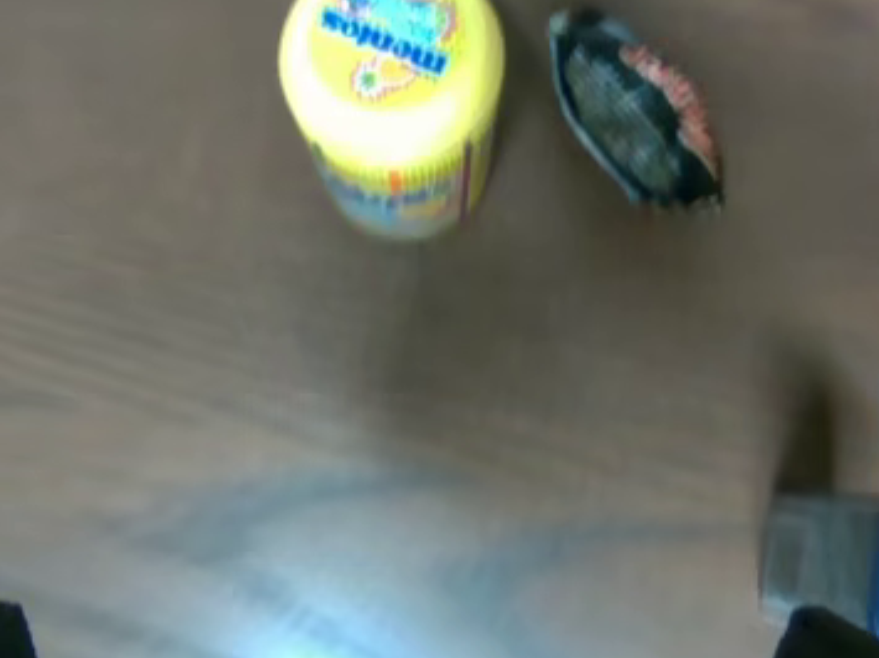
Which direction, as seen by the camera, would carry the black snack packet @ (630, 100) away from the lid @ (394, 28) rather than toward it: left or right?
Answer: Right
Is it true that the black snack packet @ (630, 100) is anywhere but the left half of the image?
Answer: Yes
